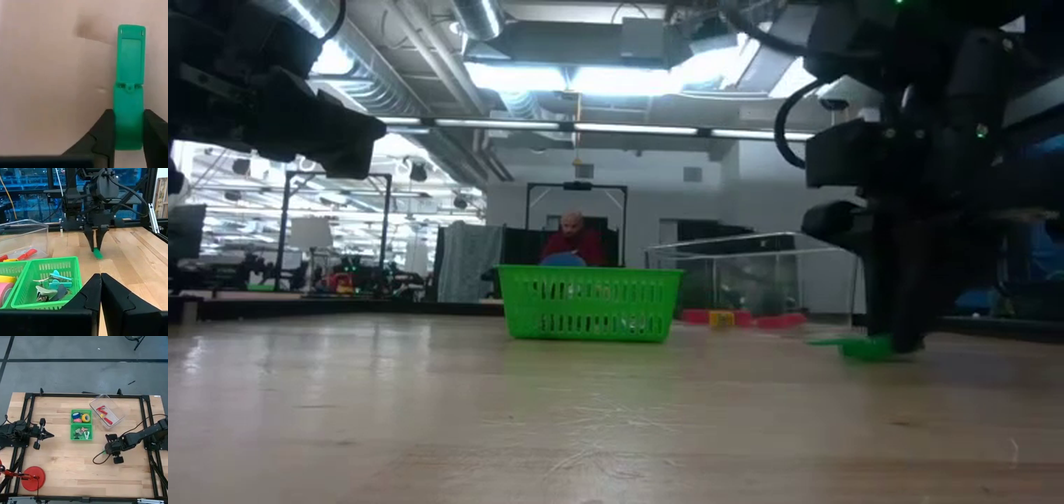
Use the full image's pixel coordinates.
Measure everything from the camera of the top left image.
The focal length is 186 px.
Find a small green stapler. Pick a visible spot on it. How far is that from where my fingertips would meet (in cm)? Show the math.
Where the fingertips would meet: at (130, 119), depth ≈ 10.9 cm
Small green stapler: at (129, 59), depth ≈ 10.1 cm
Forward = object depth − fingertip depth = 10.1 − 10.9 = -0.8 cm
Right of the fingertips ≈ -0.1 cm
Down from the fingertips ≈ -3.4 cm
Total distance = √(forward² + right² + down²) = √((-0.8)² + (-0.1)² + (-3.4)²) = 3.5 cm
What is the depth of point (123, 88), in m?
0.100
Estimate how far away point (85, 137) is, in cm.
7.1
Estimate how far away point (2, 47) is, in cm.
11.3
